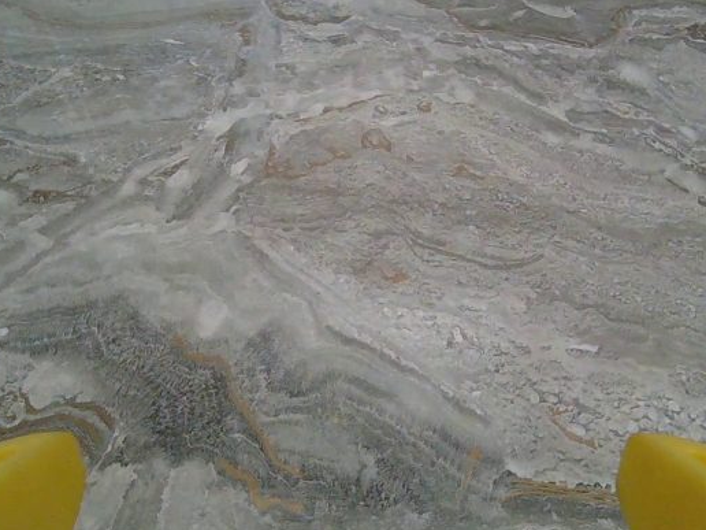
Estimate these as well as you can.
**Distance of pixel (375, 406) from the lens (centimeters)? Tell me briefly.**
In camera coordinates, pixel (375, 406) has a depth of 17cm.

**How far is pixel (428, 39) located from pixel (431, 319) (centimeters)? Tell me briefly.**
The estimated distance from pixel (431, 319) to pixel (428, 39) is 18cm.

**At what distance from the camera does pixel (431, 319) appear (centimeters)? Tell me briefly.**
The camera sees pixel (431, 319) at a depth of 18cm.

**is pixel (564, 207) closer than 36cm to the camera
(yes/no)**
Yes.

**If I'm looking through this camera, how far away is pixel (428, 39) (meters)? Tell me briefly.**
Pixel (428, 39) has a depth from the camera of 0.29m.

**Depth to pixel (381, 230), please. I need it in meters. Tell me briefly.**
The z-distance from the camera to pixel (381, 230) is 0.21m.

